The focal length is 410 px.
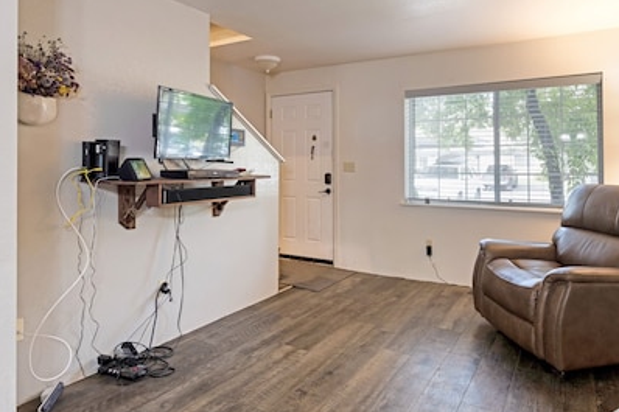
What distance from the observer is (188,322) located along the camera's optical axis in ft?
10.1

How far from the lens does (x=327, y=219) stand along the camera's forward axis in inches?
185

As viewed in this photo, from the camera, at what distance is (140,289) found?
9.09ft

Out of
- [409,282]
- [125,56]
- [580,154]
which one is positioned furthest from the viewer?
[409,282]

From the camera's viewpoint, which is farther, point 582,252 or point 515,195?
point 515,195

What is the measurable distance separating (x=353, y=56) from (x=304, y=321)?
2.62 meters

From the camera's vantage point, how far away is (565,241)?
2.76 metres

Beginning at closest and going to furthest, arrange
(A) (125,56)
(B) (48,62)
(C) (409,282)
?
1. (B) (48,62)
2. (A) (125,56)
3. (C) (409,282)

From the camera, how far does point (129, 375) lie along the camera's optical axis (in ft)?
8.01

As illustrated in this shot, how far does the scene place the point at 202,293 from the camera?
124 inches

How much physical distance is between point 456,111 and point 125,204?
291cm

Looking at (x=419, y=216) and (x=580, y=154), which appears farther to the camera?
(x=419, y=216)

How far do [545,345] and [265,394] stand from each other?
58.8 inches

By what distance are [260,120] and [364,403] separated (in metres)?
3.68

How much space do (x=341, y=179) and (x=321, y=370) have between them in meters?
2.50

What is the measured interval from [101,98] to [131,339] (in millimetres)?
1440

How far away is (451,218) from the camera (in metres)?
3.86

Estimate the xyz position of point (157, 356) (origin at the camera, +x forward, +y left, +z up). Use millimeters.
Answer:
(2665, 866, -888)

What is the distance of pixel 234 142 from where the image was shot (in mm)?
3254

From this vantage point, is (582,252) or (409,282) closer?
(582,252)

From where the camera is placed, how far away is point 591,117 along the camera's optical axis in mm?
3096

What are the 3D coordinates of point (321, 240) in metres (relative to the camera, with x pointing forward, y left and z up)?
(4.78, -0.17, -0.38)

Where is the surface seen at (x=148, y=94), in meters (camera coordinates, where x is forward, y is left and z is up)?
(2.76, 0.98, 0.71)
